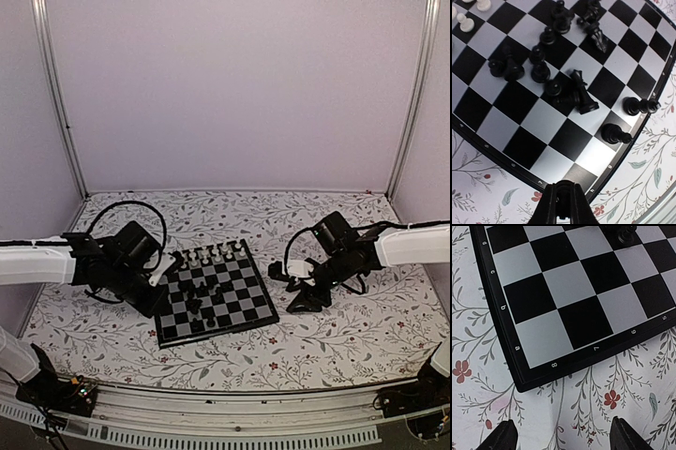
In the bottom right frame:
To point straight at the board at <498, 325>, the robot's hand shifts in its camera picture up.
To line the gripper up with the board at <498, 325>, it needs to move 4.5 cm left.
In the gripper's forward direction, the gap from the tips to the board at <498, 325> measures 6.3 cm.
